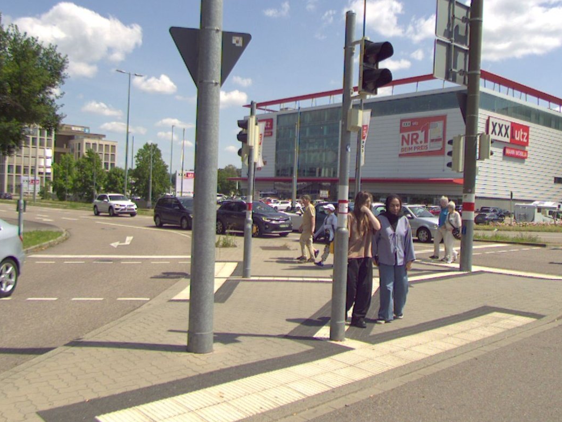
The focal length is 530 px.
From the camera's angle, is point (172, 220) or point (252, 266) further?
point (172, 220)

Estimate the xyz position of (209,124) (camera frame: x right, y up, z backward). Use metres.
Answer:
(-0.70, 0.82, -5.16)

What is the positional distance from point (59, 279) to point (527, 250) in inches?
553

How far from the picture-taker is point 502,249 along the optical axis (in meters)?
17.2

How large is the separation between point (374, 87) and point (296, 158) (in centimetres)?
6104

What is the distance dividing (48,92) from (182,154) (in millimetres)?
44551

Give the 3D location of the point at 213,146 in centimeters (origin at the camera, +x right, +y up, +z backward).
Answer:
(-67, 61, -522)

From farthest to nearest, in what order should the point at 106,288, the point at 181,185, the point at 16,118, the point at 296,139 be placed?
1. the point at 181,185
2. the point at 296,139
3. the point at 16,118
4. the point at 106,288

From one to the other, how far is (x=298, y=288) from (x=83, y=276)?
4.35 metres

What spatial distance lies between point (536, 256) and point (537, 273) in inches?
148

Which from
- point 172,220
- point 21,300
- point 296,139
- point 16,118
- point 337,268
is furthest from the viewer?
point 296,139

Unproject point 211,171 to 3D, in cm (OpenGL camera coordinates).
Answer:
(-68, 37, -517)

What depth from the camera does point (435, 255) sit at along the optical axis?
14826 millimetres

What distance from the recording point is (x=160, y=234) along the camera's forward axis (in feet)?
72.8

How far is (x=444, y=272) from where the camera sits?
472 inches

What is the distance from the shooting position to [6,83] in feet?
75.7

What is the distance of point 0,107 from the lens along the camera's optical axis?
965 inches

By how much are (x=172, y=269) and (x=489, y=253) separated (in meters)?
9.66

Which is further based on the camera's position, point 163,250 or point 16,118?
point 16,118

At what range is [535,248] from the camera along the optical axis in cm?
1788

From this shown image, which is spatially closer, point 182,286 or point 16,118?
point 182,286

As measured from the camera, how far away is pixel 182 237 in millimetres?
20834

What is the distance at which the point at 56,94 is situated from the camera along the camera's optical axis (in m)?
28.7
